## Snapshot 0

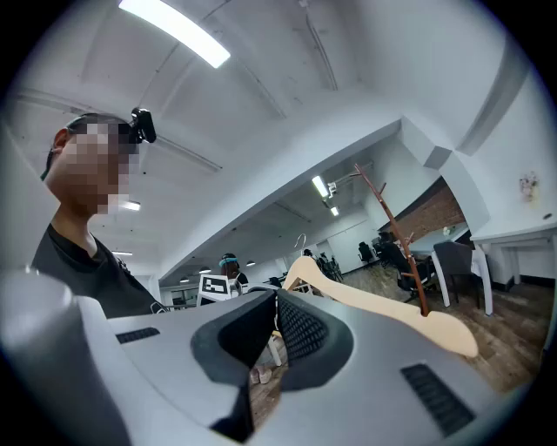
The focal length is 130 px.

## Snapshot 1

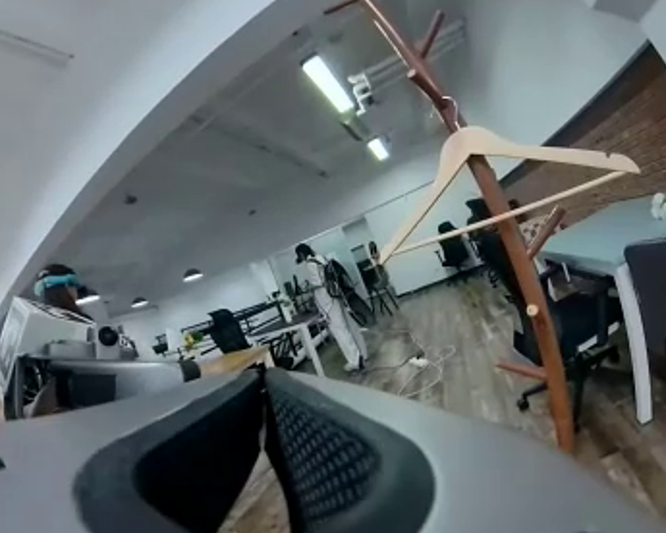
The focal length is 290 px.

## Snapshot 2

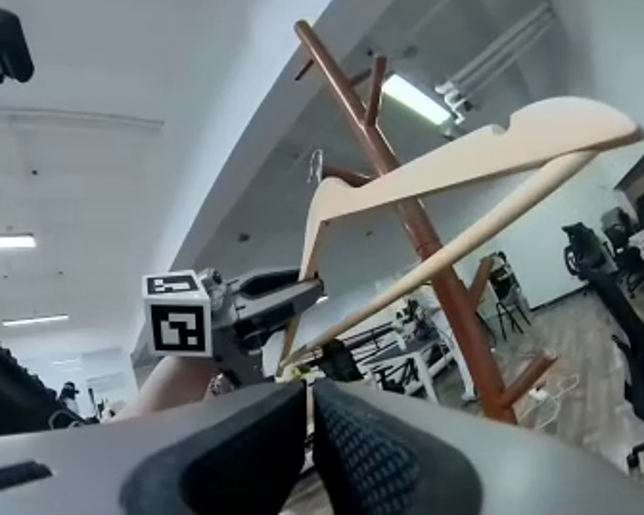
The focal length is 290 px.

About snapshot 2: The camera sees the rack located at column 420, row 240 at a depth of 0.34 m.
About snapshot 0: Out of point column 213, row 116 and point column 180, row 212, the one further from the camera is point column 180, row 212.
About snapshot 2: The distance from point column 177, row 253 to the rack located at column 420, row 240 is 2.13 m.
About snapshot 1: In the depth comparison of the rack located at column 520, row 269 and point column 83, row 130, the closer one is the rack located at column 520, row 269.
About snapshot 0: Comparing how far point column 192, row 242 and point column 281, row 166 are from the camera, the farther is point column 192, row 242.
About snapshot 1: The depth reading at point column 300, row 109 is 3.36 m.
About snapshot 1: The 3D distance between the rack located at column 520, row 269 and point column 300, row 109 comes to 3.59 m.
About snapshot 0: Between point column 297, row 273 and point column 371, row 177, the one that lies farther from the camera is point column 371, row 177.
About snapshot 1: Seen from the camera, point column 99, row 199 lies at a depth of 1.54 m.
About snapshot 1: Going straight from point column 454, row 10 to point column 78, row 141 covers 3.39 m.
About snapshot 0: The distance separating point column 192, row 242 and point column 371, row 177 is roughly 4.84 m.
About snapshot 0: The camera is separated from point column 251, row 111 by 1.64 m.
